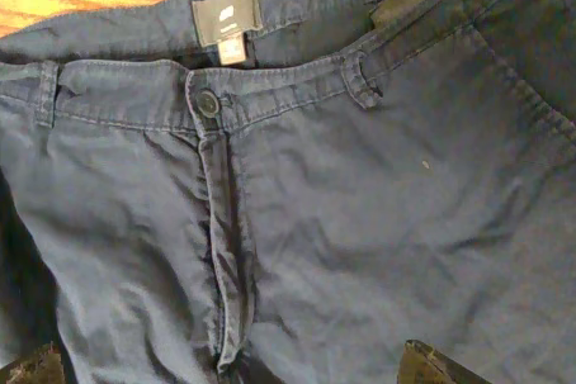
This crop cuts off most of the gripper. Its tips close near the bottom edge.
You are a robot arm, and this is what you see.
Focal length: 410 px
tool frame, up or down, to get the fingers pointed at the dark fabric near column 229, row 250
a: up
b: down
b

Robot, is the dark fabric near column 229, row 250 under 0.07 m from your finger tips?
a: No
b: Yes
a

